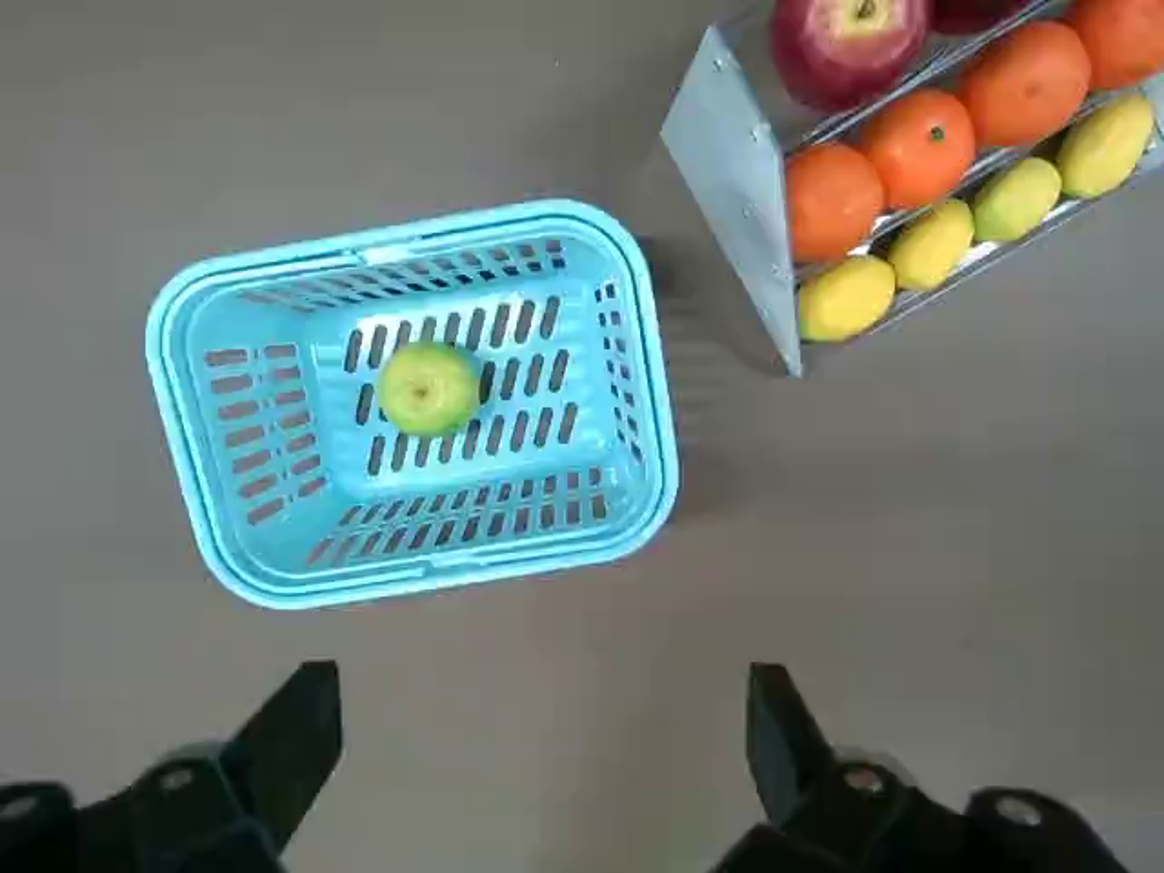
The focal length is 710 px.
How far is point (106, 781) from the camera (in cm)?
69.0
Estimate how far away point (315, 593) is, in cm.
46.4
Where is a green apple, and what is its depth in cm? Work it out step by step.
Pixel: (430, 390)
Edges: (377, 391), (479, 391)
Span in pixels = 479 - 377 = 102 px
Real span ≈ 8.2 cm
Distance from the camera = focal length · real span / span in pixels = 710 · 8.2 / 102 = 57.1 cm
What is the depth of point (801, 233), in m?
0.453
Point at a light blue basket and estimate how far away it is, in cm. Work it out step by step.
Pixel: (391, 239)
Edges: (167, 449), (664, 366)
Span in pixels = √((664 - 167)² + (449 - 366)²) = 504 px
Real span ≈ 32.2 cm
Distance from the camera = focal length · real span / span in pixels = 710 · 32.2 / 504 = 45.4 cm
